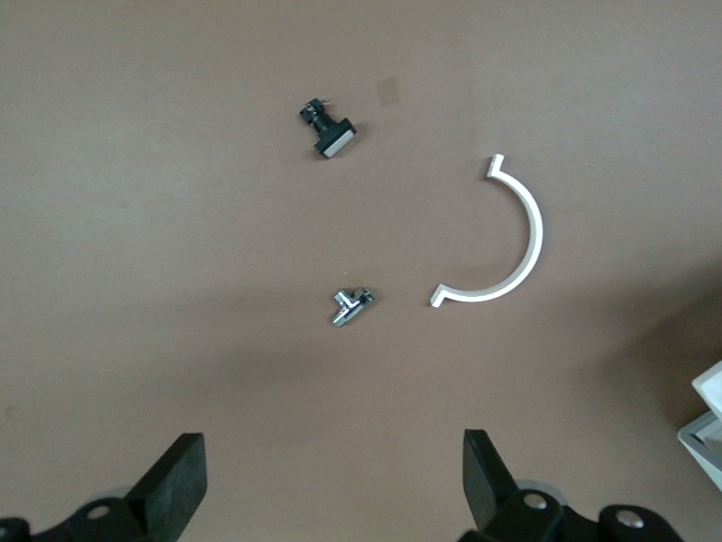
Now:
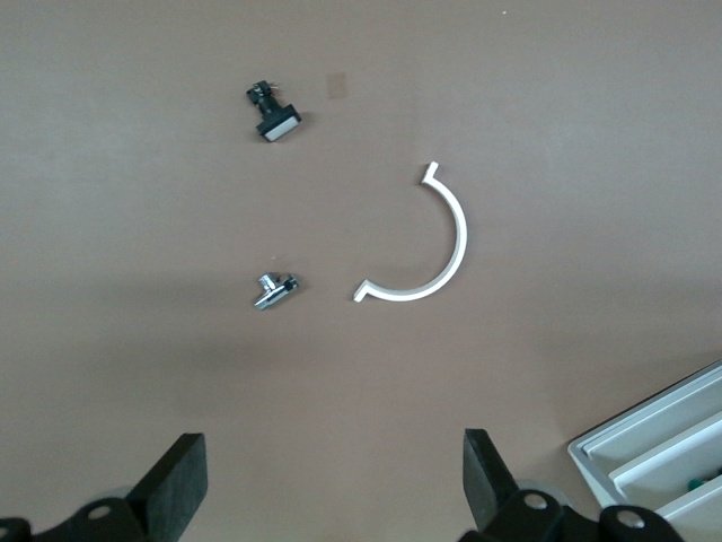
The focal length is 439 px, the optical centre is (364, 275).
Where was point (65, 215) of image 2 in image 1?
[143, 257]
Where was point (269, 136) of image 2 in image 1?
[327, 153]
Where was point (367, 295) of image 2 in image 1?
[445, 299]
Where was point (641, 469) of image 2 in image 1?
out of view
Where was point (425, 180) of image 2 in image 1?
[491, 173]
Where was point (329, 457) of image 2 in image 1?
[424, 467]
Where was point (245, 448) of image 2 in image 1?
[338, 465]
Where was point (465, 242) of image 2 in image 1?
[541, 232]
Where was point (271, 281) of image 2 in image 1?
[346, 298]
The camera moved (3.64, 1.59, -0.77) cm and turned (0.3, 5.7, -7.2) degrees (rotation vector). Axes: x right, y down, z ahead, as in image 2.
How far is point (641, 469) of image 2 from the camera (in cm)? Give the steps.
Same point in image 1: out of view, so can't triangulate
Depth: about 51.2 cm
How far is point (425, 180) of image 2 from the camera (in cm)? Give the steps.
Same point in image 1: (491, 173)
Lens distortion: small
Corrected for the turn = (491, 173) rotated by (-0.3, -5.7, 7.2) degrees = (456, 191)
Disparity in x = 456 - 425 = 31 px
Pixels from centre = 456 - 364 = 92 px
Depth = (focal length * move right - pixels from centre * move ahead) / disparity = (439 * 3.64 - 92 * (-0.77)) / 31 = (1597.96 - (-70.84)) / 31 = 1668.8 / 31 = 53.8 cm
